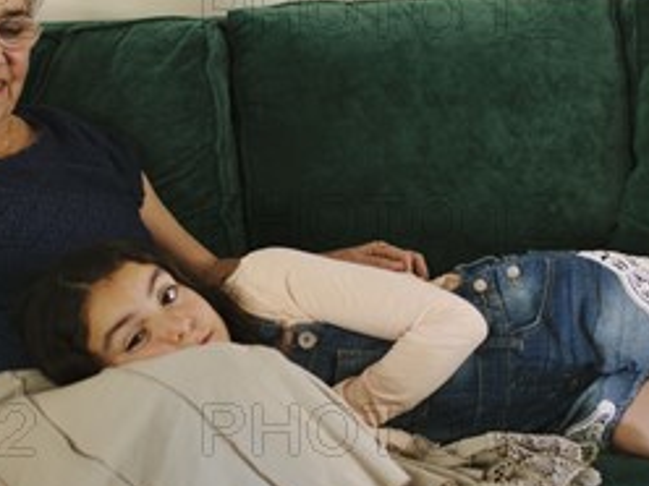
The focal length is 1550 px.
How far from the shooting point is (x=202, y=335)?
182 cm

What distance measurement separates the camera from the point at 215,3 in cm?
267

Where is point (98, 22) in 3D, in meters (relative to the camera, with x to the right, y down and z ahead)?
(-0.34, -0.34, 2.41)

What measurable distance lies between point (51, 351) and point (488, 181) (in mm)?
817

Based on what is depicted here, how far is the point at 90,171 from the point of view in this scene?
2.13 m

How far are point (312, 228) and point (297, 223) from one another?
3cm

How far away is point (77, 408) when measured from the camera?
1702mm

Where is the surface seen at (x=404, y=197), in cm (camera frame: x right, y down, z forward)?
(12, -7, 237)

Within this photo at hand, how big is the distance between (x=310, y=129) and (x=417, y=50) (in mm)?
208

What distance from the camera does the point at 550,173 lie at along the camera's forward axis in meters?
2.40

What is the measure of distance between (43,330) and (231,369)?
0.29 m

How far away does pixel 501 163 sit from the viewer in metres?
2.39

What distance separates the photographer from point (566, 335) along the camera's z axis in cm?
202

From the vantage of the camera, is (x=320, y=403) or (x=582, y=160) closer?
(x=320, y=403)

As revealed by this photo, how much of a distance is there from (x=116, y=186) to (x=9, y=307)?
0.90 feet

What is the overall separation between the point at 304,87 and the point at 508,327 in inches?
22.6

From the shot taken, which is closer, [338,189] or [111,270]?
[111,270]

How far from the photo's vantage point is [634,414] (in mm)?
1961

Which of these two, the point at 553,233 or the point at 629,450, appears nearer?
the point at 629,450

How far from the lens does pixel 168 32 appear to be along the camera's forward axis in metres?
2.37

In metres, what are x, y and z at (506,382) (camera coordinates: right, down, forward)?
(0.23, 0.18, 1.98)
